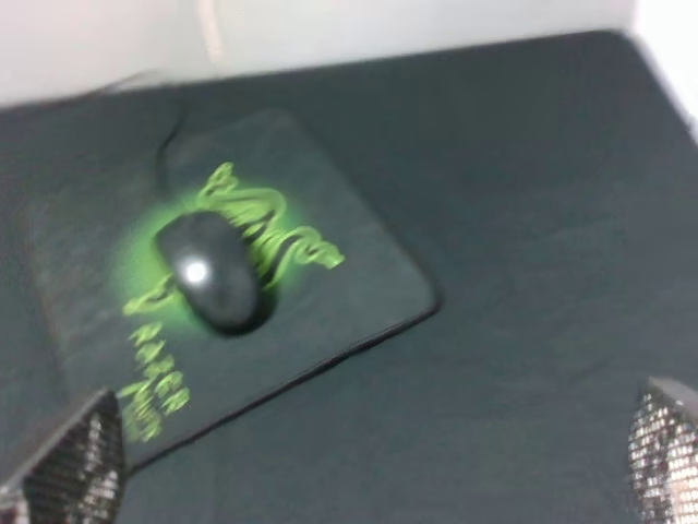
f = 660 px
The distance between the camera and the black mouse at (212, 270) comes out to 43.8 centimetres.
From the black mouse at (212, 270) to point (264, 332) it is 5.4 centimetres.
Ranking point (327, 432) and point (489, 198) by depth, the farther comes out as point (489, 198).
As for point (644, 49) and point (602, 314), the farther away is point (644, 49).
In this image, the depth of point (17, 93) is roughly 63.5 centimetres.
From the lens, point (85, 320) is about 46.5 centimetres away.
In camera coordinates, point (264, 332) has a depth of 44.5 centimetres.
